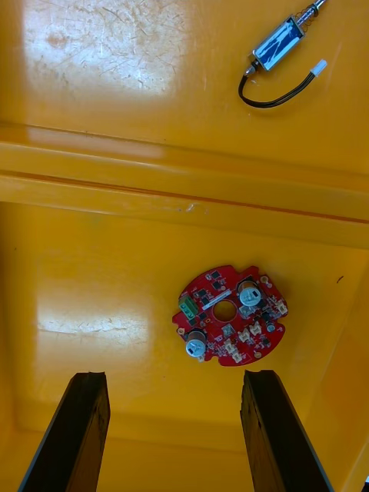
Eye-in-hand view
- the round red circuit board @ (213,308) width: 9 cm
